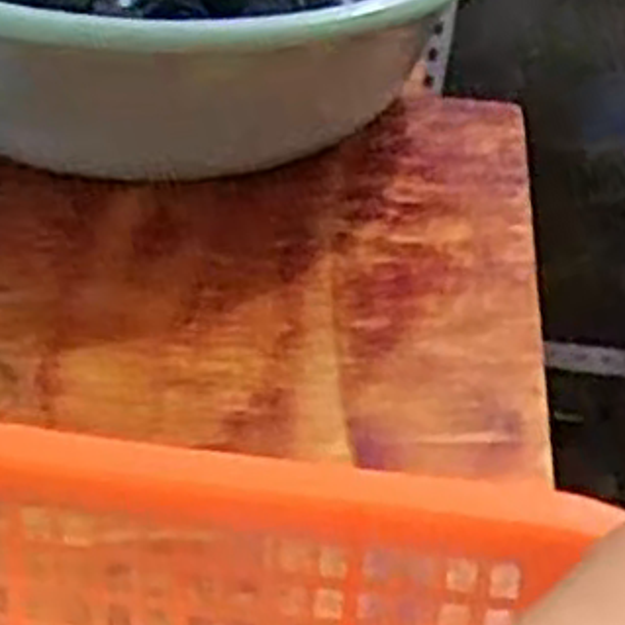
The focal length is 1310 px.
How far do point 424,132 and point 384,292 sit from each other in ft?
0.374

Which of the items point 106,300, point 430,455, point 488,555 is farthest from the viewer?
point 106,300

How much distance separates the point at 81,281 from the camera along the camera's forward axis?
47.3 centimetres

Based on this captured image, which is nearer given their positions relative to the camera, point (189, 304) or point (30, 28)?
point (30, 28)

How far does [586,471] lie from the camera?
4.313ft

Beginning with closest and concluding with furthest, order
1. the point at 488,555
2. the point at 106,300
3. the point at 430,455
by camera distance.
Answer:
the point at 488,555, the point at 430,455, the point at 106,300

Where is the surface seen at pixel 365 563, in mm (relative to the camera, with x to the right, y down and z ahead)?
(12, 55, 290)

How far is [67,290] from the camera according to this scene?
469 millimetres

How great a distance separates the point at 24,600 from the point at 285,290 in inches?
7.72

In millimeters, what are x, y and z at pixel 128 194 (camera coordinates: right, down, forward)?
(-70, -45, 505)

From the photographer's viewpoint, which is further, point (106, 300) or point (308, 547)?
point (106, 300)

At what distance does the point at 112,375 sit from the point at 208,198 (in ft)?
0.323

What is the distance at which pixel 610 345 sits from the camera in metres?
1.278

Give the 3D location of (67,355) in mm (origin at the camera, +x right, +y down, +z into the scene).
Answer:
(-82, 15, 446)

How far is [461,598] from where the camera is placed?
0.293 m

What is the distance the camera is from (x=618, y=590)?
0.186m

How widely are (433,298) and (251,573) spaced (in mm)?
205

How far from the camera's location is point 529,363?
1.492 feet

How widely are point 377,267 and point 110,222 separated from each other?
0.102 m

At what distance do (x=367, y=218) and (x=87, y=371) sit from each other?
13.7cm

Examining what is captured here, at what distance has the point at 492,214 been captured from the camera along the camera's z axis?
52.5cm

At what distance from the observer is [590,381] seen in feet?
4.254

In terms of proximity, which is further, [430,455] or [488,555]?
[430,455]
